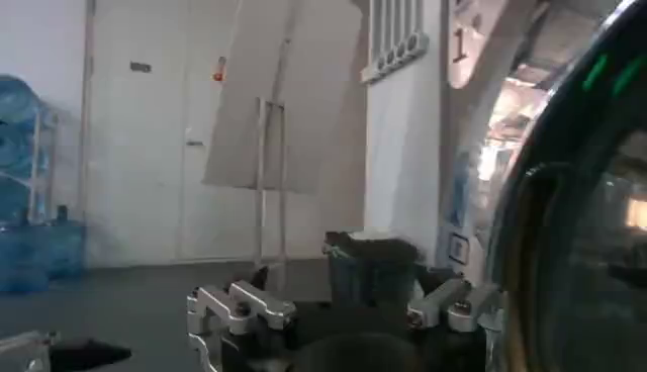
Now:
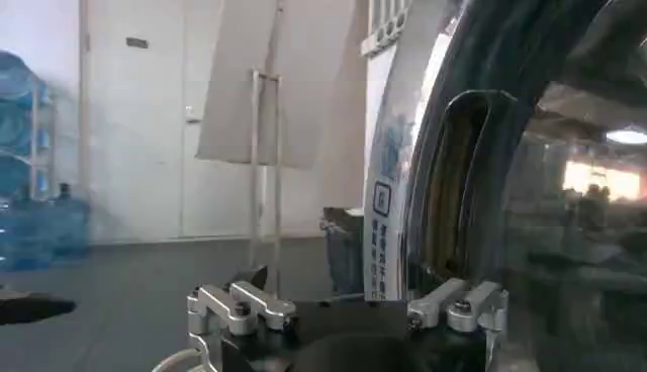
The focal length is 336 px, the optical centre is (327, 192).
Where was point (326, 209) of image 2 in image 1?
[328, 234]
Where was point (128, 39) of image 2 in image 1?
[132, 64]
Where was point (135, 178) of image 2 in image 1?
[134, 200]
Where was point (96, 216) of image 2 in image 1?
[93, 239]
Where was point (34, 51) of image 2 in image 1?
[39, 75]
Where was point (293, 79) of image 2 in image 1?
[299, 106]
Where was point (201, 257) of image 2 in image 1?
[200, 280]
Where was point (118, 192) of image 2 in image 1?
[116, 214]
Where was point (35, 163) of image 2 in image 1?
[35, 185]
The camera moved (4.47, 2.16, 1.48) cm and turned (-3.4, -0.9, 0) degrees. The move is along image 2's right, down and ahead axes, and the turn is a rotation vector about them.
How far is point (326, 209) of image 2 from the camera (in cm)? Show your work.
Same point in image 1: (328, 234)
Lens distortion: small
Corrected for the turn = (328, 234) rotated by (3.4, 0.9, 0) degrees = (333, 214)
Shift in x = 333 - 326 = 7 px, too small to triangulate
Estimated depth ~ 187.7 cm
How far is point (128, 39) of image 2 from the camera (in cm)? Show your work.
Same point in image 1: (132, 64)
Lens distortion: small
Corrected for the turn = (132, 64) rotated by (3.4, 0.9, 0) degrees = (134, 42)
Shift in x = 134 - 128 = 6 px, too small to triangulate
Estimated depth ~ 324.9 cm
